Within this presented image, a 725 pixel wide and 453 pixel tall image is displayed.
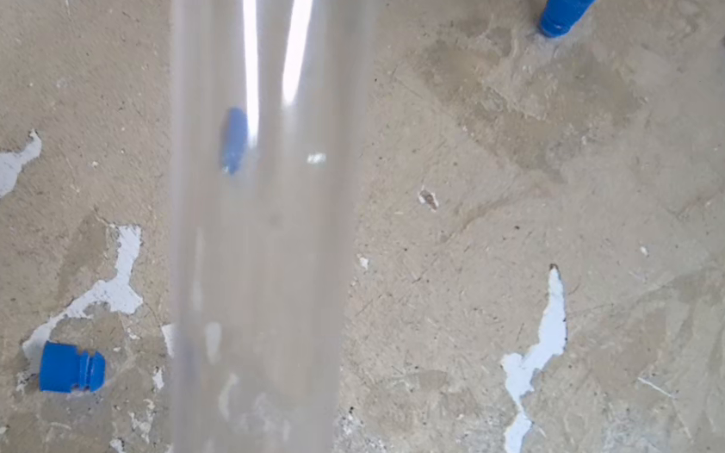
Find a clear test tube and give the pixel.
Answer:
[263, 216]

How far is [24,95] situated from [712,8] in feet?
1.013

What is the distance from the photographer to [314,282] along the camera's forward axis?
0.217m

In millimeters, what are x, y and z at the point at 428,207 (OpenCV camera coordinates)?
(23, -5, 244)

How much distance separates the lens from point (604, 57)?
298 mm

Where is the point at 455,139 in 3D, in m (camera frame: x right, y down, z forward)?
(0.034, -0.031, 0.261)

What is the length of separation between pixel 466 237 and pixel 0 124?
0.190m

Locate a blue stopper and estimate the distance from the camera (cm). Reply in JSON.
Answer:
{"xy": [70, 366], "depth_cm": 17.1}

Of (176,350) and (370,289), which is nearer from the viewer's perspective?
(176,350)

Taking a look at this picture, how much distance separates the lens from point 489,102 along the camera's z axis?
273 millimetres

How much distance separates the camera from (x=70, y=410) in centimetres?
17.6

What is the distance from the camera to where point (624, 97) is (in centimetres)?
29.0

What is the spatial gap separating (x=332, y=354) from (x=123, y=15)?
6.53 inches

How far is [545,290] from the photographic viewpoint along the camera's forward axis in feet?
0.789

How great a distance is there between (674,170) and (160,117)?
211 millimetres

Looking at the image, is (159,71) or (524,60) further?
(524,60)

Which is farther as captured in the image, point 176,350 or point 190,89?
point 190,89

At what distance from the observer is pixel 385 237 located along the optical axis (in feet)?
0.768

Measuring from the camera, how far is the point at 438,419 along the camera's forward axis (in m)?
0.208
